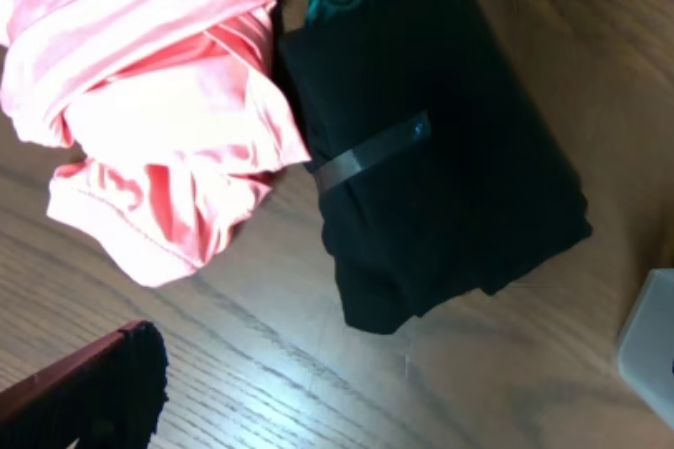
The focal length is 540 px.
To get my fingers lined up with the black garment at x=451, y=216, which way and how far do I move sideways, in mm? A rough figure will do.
right: 22
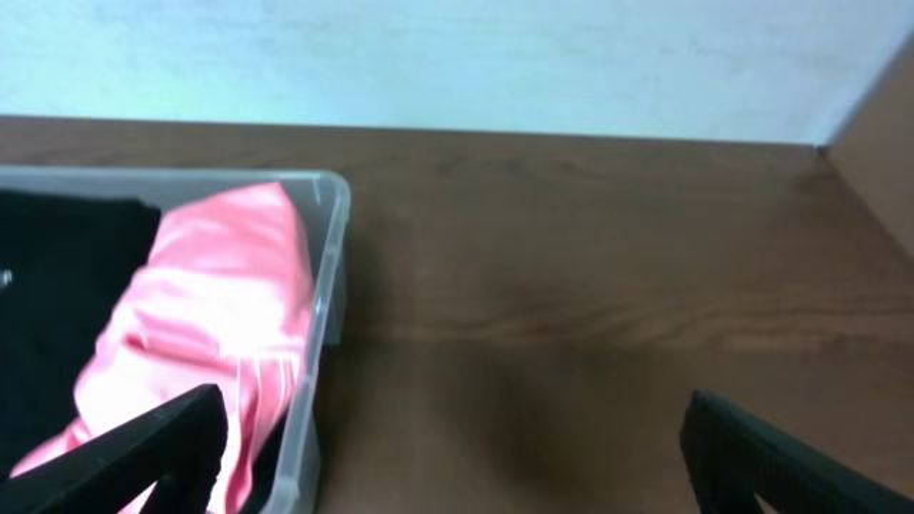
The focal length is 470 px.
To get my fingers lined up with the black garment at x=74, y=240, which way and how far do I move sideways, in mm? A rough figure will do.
left: 251
